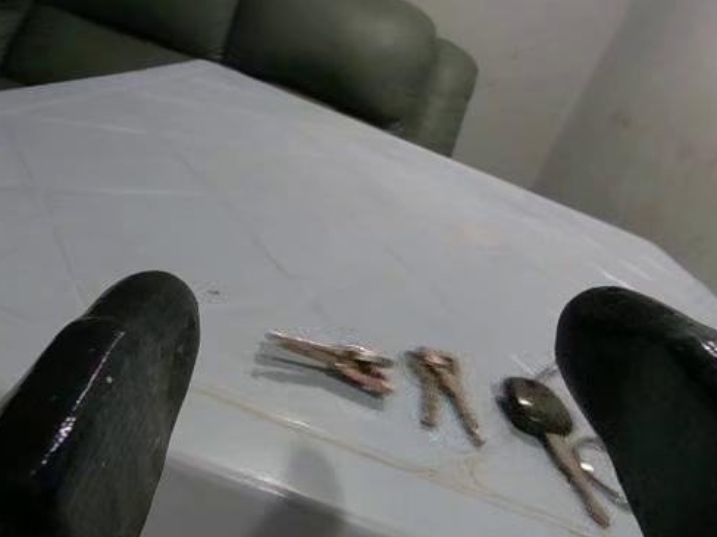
[INFO] 3D distance between pixel x=65, y=371 and pixel x=557, y=418: 26.1 cm
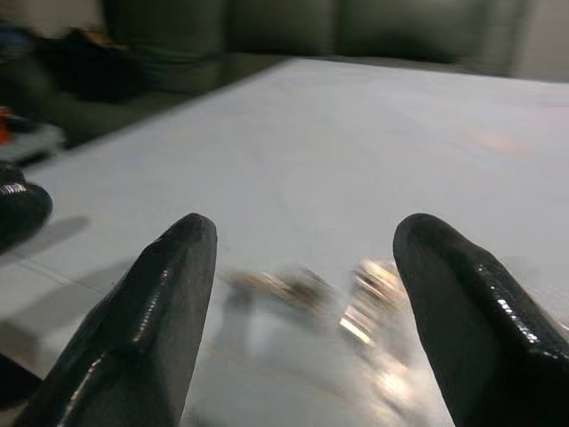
[INFO] 3D distance between pixel x=436, y=144 and pixel x=297, y=223: 22.5 cm
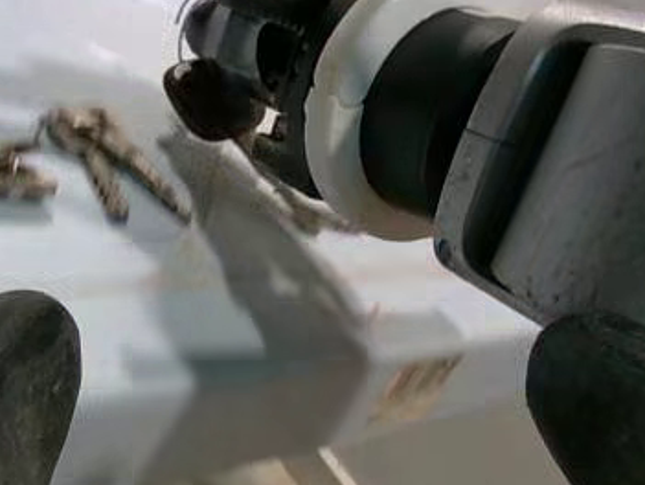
[INFO] 3D distance between pixel x=26, y=111 and pixel x=26, y=405: 16.9 cm
